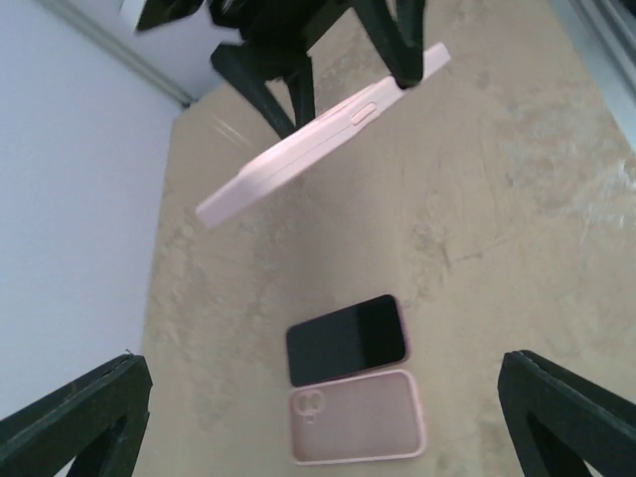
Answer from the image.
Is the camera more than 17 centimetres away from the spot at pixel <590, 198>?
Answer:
Yep.
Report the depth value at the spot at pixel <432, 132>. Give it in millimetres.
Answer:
The depth is 458 millimetres.
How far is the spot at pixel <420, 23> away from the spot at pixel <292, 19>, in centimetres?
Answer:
Approximately 8.7 centimetres.
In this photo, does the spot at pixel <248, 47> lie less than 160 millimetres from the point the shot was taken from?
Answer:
Nope.
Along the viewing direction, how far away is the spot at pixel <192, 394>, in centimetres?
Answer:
It's 53.4 centimetres away.
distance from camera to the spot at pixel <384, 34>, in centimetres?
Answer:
I'd estimate 16.3 centimetres.
